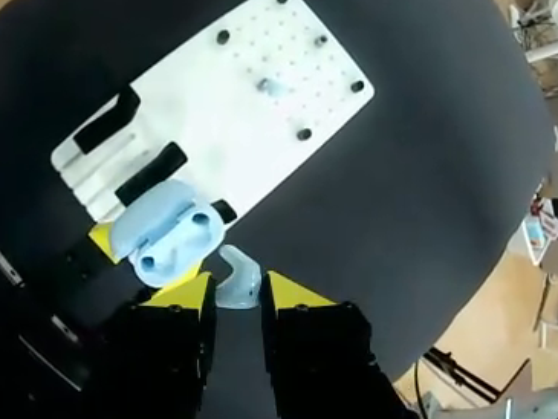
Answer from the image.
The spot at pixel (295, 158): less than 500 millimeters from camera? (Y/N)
Y.
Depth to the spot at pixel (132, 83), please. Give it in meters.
0.254 meters.
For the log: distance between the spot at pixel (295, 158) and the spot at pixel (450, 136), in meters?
0.214 meters.
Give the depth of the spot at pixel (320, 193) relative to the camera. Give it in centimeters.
32.0 centimeters.
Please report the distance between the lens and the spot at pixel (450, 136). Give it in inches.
14.3 inches.
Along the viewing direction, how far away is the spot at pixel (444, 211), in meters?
0.371 meters.
